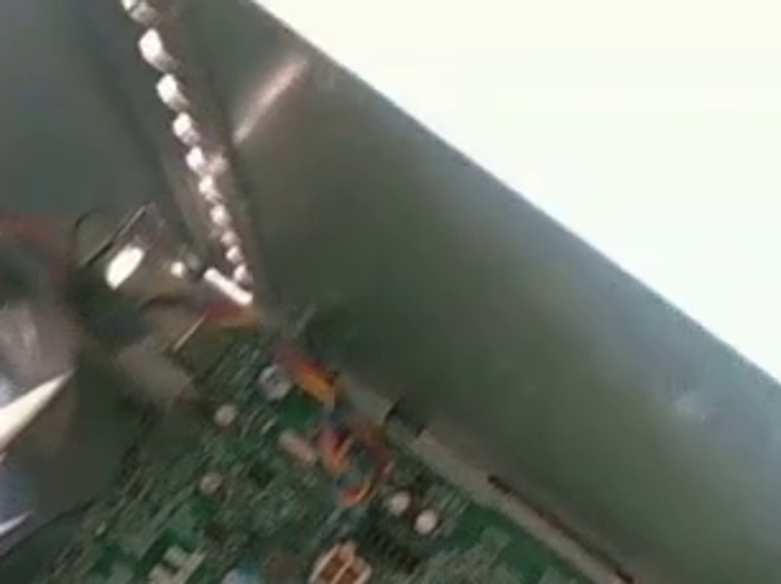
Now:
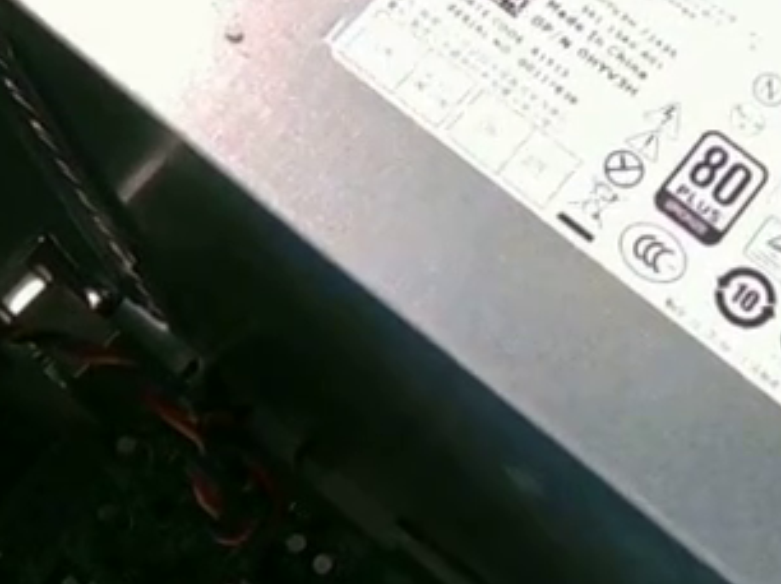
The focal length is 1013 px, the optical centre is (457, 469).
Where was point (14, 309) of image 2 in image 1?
[113, 282]
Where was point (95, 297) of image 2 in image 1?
[181, 268]
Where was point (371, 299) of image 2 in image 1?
[563, 229]
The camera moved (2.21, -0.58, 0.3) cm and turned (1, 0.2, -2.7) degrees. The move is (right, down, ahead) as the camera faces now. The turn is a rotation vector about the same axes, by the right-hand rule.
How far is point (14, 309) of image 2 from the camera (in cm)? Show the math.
Match in image 1: (113, 282)
Lens distortion: small
Without the rotation = (113, 282) rotated by (-1, -0.2, 2.7) degrees = (119, 284)
Parallax in x = 119 - 14 = 105 px
Pixels from centre = 119 - 457 = -338 px
Depth = (focal length * move right - pixels from centre * move ahead) / parallax = (1013 * 2.21 - (-338) * 0.3) / 105 = (2238.73 - (-101.4)) / 105 = 2340.13 / 105 = 22.3 cm
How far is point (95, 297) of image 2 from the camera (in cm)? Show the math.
Match in image 1: (181, 268)
Lens distortion: small
Without the rotation = (181, 268) rotated by (-1, -0.2, 2.7) degrees = (187, 273)
Parallax in x = 187 - 95 = 92 px
Pixels from centre = 187 - 457 = -270 px
Depth = (focal length * move right - pixels from centre * move ahead) / parallax = (1013 * 2.21 - (-270) * 0.3) / 92 = (2238.73 - (-81)) / 92 = 2319.73 / 92 = 25.2 cm
